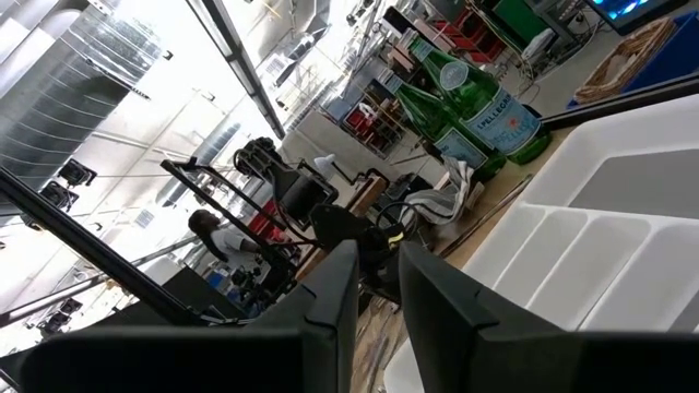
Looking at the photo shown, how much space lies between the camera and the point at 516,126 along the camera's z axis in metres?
0.572

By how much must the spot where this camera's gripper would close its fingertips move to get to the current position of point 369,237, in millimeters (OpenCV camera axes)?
(21, 42, 430)

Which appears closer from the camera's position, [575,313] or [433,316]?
[433,316]

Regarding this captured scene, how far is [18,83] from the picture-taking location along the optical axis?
2030mm

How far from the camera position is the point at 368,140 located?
527.4cm

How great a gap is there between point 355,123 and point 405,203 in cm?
479.4

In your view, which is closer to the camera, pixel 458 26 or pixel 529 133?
pixel 529 133

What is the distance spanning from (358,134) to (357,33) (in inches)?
58.56

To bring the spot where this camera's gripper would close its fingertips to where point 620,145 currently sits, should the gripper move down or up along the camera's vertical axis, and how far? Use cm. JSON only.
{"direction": "up", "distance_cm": 7.7}

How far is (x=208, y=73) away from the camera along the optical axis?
403.1 cm

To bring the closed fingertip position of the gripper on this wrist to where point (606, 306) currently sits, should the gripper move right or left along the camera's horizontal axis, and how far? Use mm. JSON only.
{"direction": "right", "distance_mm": 180}

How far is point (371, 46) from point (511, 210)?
5.336 metres

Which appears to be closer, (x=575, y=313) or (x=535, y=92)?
(x=575, y=313)

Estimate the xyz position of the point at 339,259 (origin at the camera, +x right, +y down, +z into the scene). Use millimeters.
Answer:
(-2, 16, 90)

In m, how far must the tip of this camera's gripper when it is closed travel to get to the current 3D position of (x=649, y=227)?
0.265

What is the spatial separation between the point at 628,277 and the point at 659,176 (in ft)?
0.482

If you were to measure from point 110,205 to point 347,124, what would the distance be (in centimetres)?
323.6

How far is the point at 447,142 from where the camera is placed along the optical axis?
67.3 centimetres

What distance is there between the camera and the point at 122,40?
2.480 m

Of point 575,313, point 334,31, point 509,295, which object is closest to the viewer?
point 575,313

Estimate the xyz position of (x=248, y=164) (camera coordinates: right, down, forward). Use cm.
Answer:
(-19.0, -6.2, 67.6)

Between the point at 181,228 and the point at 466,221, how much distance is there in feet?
15.487

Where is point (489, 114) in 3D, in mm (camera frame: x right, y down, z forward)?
(228, -134, 572)

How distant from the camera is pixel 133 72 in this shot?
2.718 m

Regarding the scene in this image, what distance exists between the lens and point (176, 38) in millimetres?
3232

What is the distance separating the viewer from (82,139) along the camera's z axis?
2.693 meters

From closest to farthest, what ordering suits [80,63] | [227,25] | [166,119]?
1. [80,63]
2. [227,25]
3. [166,119]
